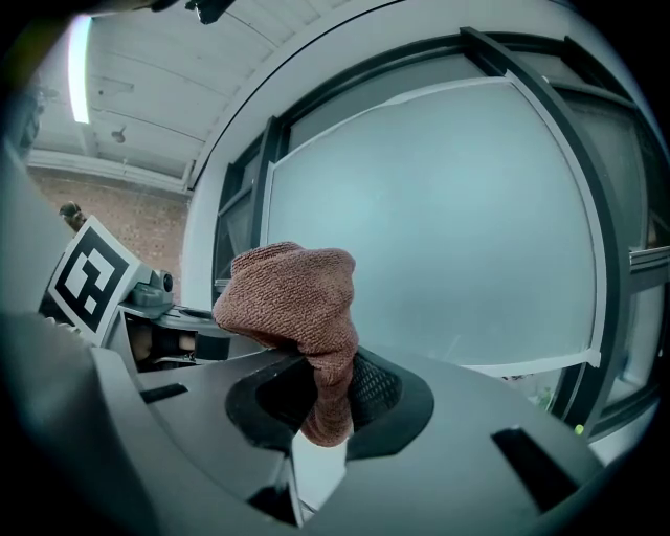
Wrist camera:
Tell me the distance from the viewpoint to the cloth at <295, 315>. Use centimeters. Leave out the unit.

7

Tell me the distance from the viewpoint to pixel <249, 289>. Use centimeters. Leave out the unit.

7

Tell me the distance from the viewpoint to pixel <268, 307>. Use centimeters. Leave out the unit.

7

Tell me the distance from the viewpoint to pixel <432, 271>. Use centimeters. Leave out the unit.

47

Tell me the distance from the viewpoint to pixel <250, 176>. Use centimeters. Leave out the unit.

147

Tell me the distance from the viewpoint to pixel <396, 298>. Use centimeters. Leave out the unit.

54

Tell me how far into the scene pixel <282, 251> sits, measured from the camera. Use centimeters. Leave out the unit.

8

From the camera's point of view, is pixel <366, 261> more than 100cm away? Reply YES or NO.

NO

